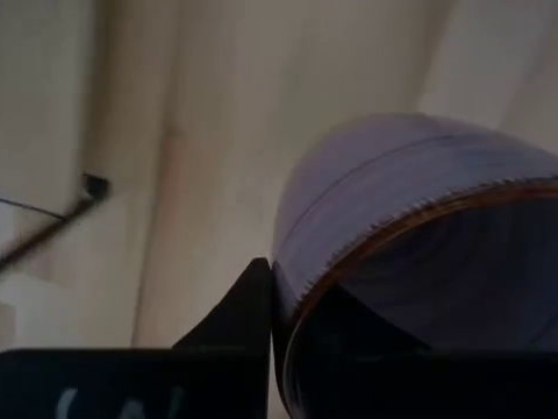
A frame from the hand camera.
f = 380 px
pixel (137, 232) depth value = 9.4 in
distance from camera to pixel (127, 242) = 9.5 in
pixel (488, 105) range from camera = 8.3 in
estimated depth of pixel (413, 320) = 5.2 in
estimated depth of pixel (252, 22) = 7.8 in
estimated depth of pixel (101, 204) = 9.1 in
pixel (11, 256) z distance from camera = 9.7 in
